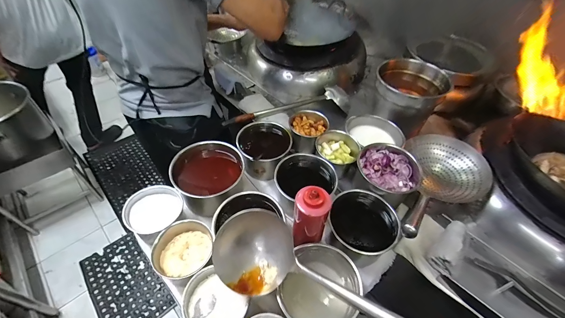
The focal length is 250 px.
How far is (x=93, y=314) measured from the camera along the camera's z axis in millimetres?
1205

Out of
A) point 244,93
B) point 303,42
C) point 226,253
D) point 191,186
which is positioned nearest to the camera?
point 226,253

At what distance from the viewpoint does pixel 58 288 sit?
1275 millimetres

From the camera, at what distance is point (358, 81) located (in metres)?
1.20

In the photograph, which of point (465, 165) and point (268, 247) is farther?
point (465, 165)

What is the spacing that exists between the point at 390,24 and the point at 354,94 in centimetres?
51.3

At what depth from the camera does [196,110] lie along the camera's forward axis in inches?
31.03

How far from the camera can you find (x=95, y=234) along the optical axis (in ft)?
4.75

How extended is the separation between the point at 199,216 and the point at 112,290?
1028 millimetres

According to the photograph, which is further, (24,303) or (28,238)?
(28,238)

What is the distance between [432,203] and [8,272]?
5.535 ft

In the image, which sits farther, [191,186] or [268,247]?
[191,186]

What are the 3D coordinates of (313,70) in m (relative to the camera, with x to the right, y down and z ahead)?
(0.131, -0.373, 1.062)

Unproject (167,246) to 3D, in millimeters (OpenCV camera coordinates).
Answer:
(-259, 196, 569)

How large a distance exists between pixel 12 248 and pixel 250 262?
1400mm

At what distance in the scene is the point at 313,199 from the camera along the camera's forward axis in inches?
18.30

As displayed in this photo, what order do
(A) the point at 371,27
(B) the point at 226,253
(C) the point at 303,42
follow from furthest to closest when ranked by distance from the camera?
1. (A) the point at 371,27
2. (C) the point at 303,42
3. (B) the point at 226,253

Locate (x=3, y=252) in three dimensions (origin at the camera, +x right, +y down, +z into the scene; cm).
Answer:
(-124.2, 41.5, 112.8)

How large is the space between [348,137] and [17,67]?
1.92 m

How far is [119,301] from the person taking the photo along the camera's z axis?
1251 millimetres

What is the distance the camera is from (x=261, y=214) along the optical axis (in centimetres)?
47.2

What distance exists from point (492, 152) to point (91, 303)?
1.77 m

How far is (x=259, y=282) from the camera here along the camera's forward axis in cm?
45.4
